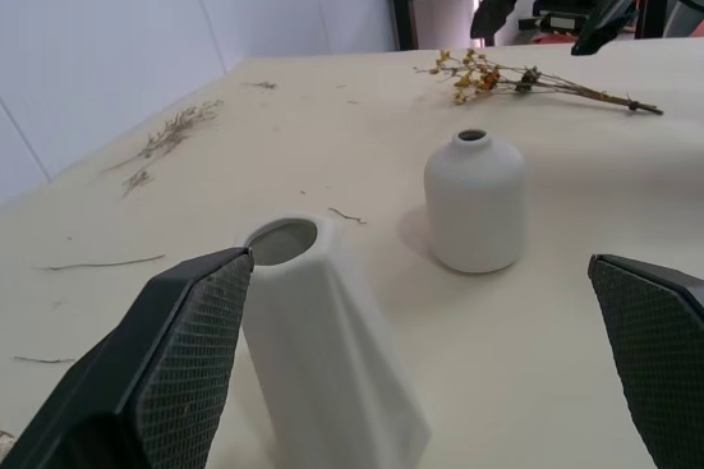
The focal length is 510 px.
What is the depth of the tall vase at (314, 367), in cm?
21.4
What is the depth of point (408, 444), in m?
0.231
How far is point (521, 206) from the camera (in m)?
0.342
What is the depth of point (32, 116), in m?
0.646
